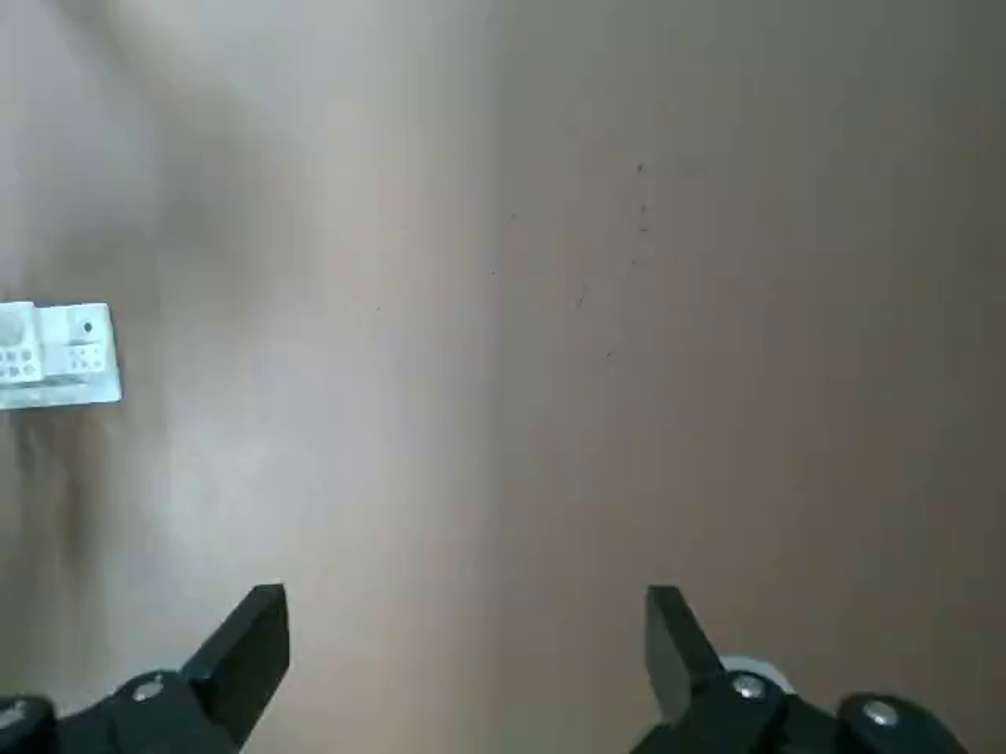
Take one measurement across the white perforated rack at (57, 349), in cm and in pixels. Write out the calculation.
Actual size ≈ 10.0 cm
Opposite edges: (60, 307), (60, 404)
Size in the image = 404 - 307 = 97 px
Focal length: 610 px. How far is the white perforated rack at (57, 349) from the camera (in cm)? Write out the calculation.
Distance from the camera = focal length · actual size / size in the image = 610 · 10.0 / 97 = 62.9 cm
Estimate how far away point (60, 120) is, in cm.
59.6
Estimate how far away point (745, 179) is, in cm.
55.8
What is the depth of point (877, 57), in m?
0.538
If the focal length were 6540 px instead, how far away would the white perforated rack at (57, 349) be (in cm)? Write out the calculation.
Distance from the camera = focal length · actual size / size in the image = 6540 · 10.0 / 97 = 674.2 cm
